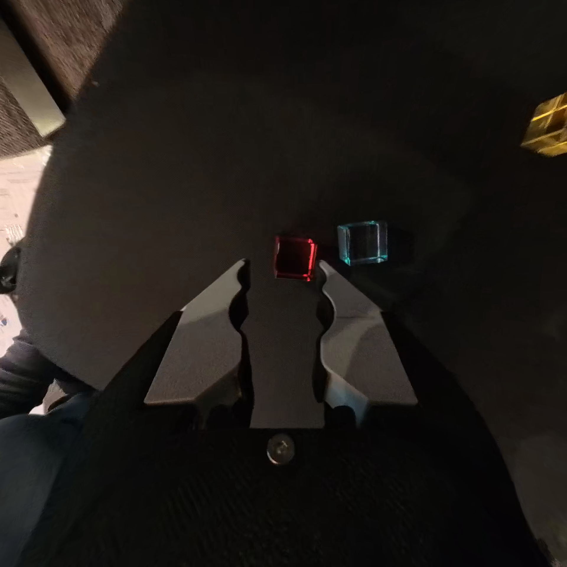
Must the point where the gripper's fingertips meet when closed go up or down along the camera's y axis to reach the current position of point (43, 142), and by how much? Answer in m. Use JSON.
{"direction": "up", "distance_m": 0.321}

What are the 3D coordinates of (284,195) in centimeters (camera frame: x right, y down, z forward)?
(0.1, -5.8, 15.5)

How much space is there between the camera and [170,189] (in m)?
0.15

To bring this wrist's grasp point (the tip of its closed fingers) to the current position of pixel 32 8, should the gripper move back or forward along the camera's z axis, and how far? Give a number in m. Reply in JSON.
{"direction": "forward", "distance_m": 0.334}

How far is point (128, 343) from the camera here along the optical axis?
0.628ft

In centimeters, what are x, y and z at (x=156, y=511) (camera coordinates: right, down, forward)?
(-2.2, 4.0, 4.2)

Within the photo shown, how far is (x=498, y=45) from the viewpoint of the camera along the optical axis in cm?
14.0

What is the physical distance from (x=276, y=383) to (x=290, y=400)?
2.2cm

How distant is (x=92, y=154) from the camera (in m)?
0.14

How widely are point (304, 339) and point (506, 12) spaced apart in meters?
0.23

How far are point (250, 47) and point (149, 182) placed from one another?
0.309 ft

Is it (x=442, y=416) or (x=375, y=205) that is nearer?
(x=442, y=416)

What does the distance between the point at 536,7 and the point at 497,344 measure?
0.21 meters

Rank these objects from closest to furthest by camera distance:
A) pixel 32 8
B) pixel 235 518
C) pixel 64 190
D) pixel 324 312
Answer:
1. pixel 235 518
2. pixel 324 312
3. pixel 64 190
4. pixel 32 8

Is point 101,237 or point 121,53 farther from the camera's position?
point 101,237

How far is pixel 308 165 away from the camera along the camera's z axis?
0.496ft

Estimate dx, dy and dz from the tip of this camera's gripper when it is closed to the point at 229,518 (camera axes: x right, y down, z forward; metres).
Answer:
(-0.009, 0.054, -0.112)

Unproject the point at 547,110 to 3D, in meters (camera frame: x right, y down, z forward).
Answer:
(0.160, -0.105, 0.144)

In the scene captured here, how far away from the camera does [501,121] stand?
0.15m

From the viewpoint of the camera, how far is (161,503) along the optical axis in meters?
0.04

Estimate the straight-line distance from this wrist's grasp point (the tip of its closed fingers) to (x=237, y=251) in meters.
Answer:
0.04

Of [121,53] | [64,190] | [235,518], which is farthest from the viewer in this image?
[64,190]

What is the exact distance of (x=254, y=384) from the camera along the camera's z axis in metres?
0.21

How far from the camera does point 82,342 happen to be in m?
0.19

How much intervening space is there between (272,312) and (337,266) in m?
0.06

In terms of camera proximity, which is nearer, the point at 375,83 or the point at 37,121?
the point at 375,83

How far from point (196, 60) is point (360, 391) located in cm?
17.8
